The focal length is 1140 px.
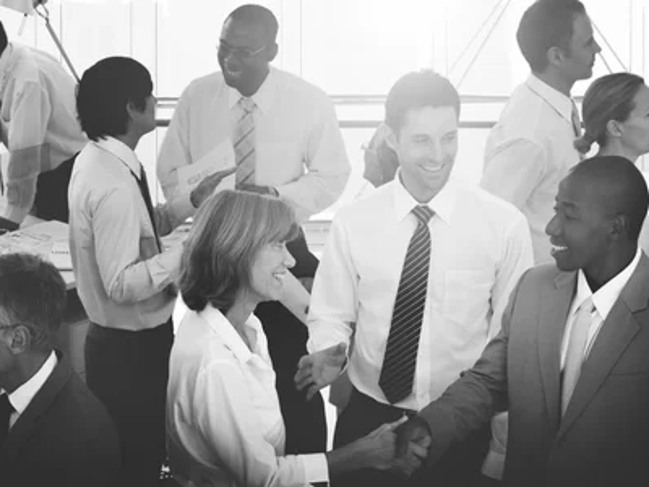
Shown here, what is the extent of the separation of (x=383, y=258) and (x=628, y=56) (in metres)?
9.98

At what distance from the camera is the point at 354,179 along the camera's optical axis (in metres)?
10.4

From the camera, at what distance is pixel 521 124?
3.38 metres

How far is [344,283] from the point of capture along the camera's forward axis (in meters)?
2.74

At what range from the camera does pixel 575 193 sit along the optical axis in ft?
7.39

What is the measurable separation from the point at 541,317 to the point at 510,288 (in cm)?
38

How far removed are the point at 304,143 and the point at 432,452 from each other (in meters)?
1.81

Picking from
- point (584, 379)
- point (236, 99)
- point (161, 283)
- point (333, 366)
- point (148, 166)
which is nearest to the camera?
point (584, 379)

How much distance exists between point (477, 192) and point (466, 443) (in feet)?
1.95

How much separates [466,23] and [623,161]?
30.4 ft

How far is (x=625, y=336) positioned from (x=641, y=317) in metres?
0.05

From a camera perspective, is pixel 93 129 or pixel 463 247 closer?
pixel 463 247

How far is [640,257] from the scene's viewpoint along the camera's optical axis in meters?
2.26

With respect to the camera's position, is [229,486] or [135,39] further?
[135,39]

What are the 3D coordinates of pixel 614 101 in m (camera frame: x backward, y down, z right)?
(-3.28, -0.40, 0.82)

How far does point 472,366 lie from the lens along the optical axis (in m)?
2.58

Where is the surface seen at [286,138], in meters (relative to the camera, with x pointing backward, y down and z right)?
(-3.99, -0.37, -0.13)

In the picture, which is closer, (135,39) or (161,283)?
(161,283)

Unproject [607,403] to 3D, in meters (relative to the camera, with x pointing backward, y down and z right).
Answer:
(-2.16, 0.30, 0.53)

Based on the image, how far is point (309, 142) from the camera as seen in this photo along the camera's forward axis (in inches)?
159

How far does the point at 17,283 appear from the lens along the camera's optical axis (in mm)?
2352

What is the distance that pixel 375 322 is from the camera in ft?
8.92

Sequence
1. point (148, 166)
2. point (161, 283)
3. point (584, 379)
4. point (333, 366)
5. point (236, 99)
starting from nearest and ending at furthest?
point (584, 379) → point (333, 366) → point (161, 283) → point (236, 99) → point (148, 166)
